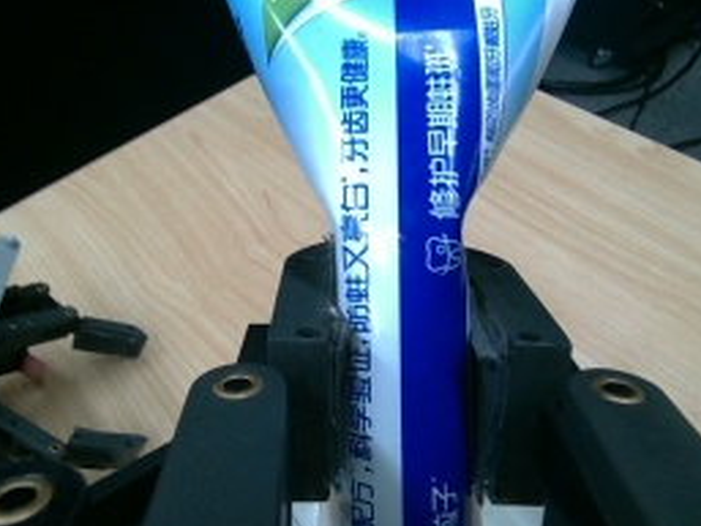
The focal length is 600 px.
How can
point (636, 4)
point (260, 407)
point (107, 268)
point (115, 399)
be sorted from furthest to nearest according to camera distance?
1. point (636, 4)
2. point (107, 268)
3. point (115, 399)
4. point (260, 407)

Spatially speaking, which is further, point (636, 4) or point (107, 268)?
point (636, 4)

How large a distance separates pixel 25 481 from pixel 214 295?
0.337 m

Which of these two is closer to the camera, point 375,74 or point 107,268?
point 375,74

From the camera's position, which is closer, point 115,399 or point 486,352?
point 486,352

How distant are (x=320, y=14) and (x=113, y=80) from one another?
2.275ft

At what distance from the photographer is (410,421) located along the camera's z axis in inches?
3.28

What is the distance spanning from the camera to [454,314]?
0.084 metres

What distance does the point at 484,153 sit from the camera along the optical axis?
8.4cm

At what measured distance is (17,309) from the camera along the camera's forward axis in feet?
1.045

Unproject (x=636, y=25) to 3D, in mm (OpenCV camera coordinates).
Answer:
(681, -565, 1421)

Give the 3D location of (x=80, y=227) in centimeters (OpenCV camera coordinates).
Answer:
(-20.8, -2.7, 45.3)

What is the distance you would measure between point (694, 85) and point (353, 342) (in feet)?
5.606

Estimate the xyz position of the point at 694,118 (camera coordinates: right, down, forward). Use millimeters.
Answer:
(814, -342, 1412)

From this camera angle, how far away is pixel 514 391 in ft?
0.248

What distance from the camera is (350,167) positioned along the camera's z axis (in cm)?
8.4

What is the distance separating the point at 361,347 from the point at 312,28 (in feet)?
0.150

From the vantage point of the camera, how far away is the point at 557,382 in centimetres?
7.5

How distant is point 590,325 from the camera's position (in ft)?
1.116

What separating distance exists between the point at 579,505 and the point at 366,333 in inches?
1.34

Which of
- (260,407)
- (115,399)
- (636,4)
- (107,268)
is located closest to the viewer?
(260,407)

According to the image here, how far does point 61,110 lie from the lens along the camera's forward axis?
67.4cm

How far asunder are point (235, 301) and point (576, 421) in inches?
13.13
